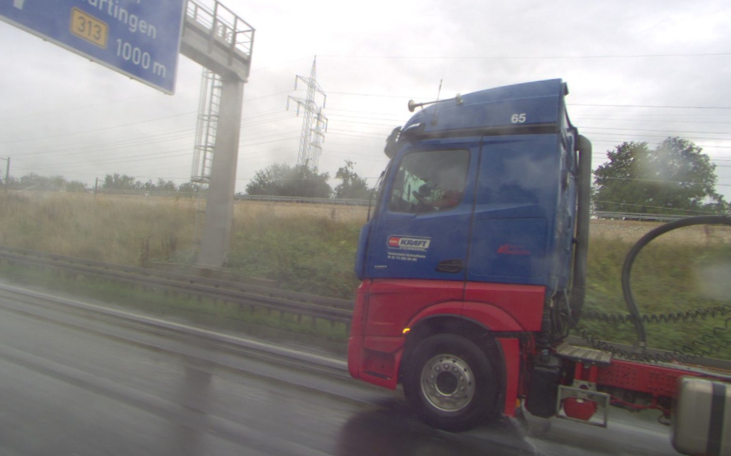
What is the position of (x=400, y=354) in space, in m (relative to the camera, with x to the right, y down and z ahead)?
(0.39, 1.36, 5.94)

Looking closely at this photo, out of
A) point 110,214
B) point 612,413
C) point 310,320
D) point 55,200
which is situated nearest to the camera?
point 612,413

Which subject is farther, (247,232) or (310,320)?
(247,232)

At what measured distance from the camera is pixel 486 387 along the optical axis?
552 centimetres

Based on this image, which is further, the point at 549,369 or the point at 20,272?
the point at 20,272

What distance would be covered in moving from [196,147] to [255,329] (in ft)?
27.1

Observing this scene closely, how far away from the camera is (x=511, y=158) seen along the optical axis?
5742mm

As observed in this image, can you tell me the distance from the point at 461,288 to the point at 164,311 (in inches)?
484

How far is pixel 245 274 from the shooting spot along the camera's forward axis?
17.2 metres

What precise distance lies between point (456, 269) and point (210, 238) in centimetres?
1425

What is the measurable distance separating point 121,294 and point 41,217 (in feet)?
52.3

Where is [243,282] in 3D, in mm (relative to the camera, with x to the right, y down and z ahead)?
(-3996, 1737, 17158)

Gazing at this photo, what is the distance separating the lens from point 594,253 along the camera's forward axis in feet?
17.7

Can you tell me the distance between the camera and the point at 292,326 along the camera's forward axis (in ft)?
44.1

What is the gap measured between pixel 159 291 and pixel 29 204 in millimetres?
21418

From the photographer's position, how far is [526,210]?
571cm

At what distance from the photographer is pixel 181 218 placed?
25949mm

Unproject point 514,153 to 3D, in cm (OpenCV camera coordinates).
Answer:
(154, -74, 588)

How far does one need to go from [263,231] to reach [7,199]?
2233 centimetres

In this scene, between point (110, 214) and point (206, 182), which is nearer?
point (206, 182)

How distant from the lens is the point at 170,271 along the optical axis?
61.3 ft

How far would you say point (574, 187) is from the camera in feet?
18.2

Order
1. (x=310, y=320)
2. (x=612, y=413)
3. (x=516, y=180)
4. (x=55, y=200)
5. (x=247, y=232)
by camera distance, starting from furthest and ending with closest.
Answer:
(x=55, y=200) → (x=247, y=232) → (x=310, y=320) → (x=516, y=180) → (x=612, y=413)
